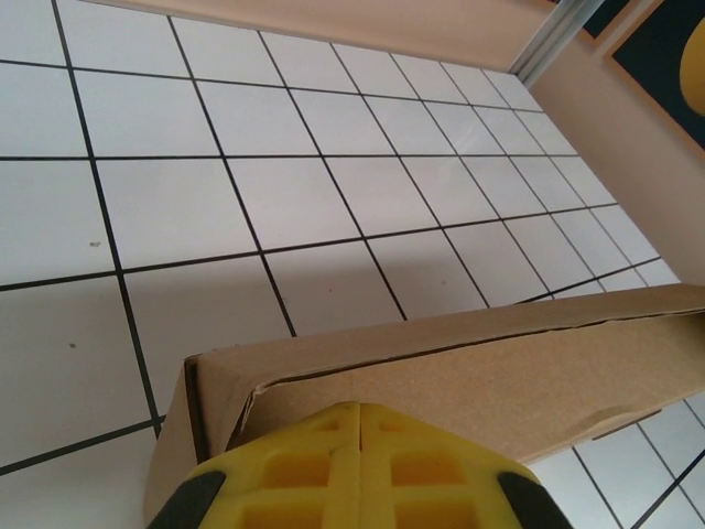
Q1. Depth estimate for the spot at (150, 238), please. Measure in millimetres.
A1. roughly 304 mm

Q2. What is the Euclidean distance between the spot at (100, 317) and the spot at (80, 201) in millimetres?
A2. roughly 91 mm

Q3. Which one is less deep in the scene, the spot at (308, 105) or the spot at (576, 245)?
A3. the spot at (308, 105)

